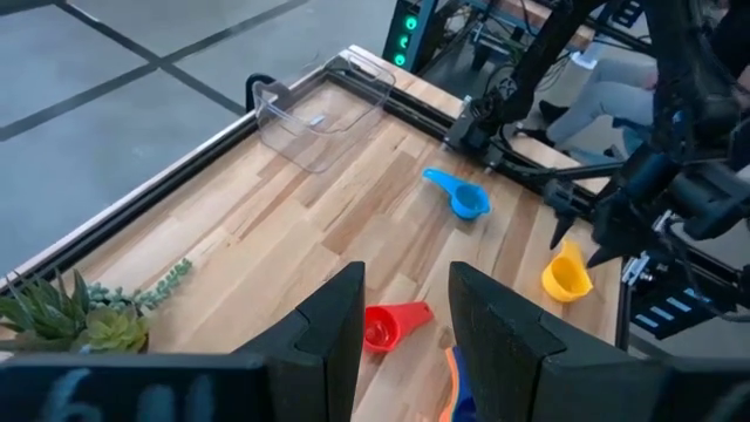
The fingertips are 41.6 cm off the table.
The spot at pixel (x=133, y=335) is 7.5 cm above the table.
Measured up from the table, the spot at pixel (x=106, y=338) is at 8.0 cm.
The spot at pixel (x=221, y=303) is 0.0 cm above the table.
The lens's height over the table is 50.9 cm.
